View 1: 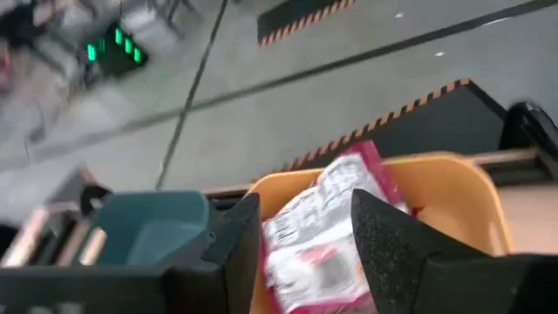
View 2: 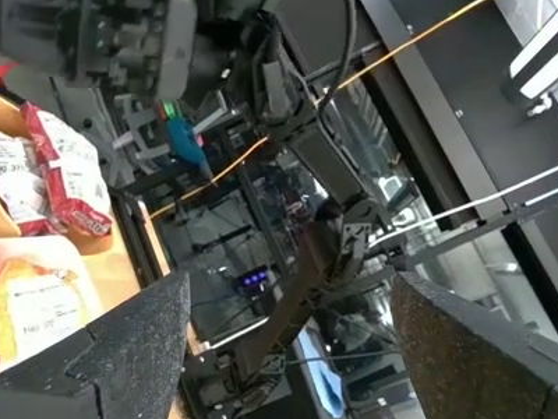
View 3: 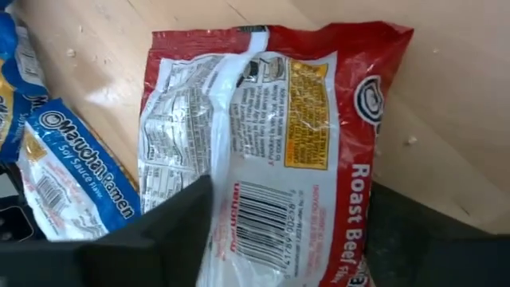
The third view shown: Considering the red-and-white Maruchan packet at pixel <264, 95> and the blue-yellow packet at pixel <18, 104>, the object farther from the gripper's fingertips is the blue-yellow packet.
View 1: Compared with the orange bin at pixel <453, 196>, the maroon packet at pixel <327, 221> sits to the left in the photo.
